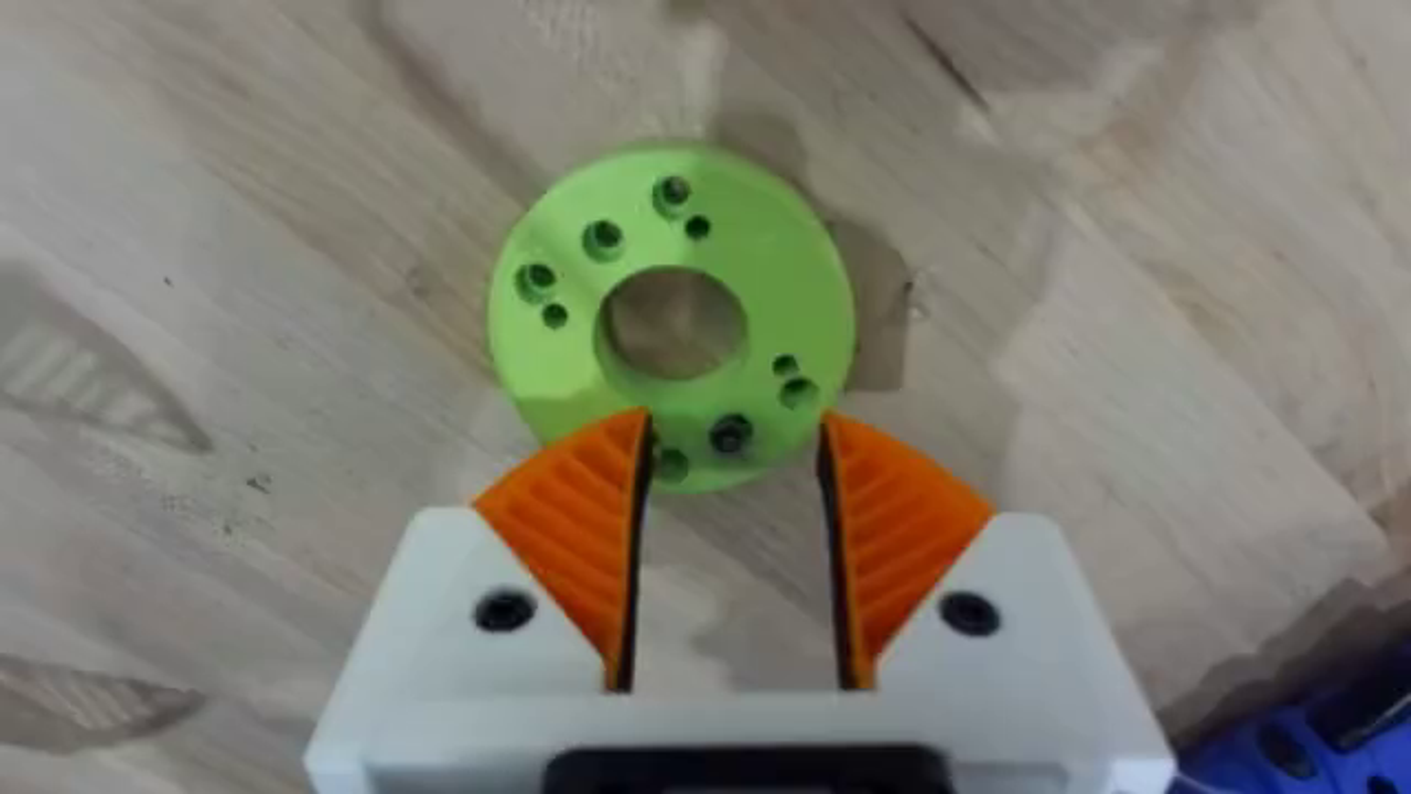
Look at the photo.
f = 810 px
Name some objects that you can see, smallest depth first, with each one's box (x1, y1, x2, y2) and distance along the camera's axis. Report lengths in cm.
1. black screw: [474, 589, 536, 633]; 11.2 cm
2. black screw: [939, 591, 1001, 637]; 11.3 cm
3. green plastic disc: [489, 146, 855, 492]; 18.0 cm
4. black screw: [710, 415, 752, 454]; 20.3 cm

